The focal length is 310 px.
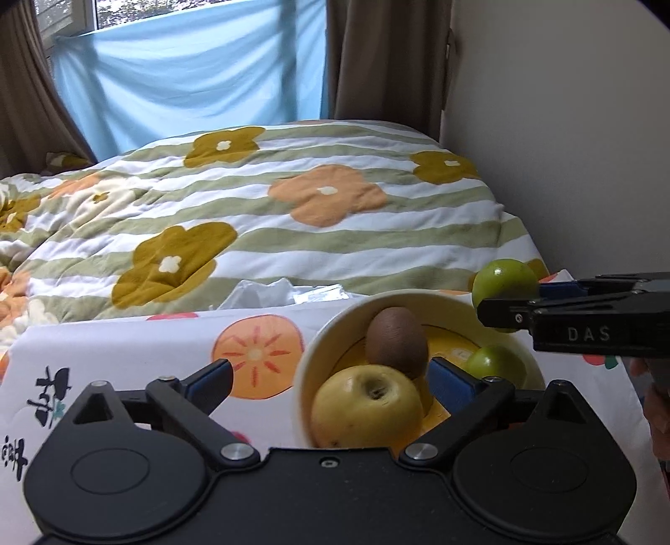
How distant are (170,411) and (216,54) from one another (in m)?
1.491

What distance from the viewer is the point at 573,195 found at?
633 millimetres

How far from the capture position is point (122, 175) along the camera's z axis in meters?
0.854

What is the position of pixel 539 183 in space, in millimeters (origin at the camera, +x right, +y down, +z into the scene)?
(638, -329, 757)

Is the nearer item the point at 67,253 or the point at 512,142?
the point at 67,253

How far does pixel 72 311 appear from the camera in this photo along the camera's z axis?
51.2cm

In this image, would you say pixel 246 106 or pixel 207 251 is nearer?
pixel 207 251

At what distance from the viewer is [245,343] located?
270 mm

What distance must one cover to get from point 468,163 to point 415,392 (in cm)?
94.7

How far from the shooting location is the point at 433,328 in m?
0.273

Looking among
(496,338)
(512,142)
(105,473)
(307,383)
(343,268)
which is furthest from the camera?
(512,142)

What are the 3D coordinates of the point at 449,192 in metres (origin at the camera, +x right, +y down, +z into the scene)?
(0.317, -0.264, 0.762)

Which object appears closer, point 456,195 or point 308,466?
point 308,466

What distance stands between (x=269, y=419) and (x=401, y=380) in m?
0.109

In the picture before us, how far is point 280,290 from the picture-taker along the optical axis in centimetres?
49.3

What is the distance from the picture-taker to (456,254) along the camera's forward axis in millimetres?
612

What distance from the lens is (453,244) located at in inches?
25.04

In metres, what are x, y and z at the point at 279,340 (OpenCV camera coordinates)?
(-0.045, 0.043, 0.274)

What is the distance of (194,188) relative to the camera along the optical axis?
79.1 cm

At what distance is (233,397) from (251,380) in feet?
0.069

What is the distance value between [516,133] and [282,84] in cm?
101.8

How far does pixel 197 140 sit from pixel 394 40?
2.916ft

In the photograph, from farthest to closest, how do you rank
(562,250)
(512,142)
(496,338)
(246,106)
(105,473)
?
(246,106), (512,142), (562,250), (496,338), (105,473)
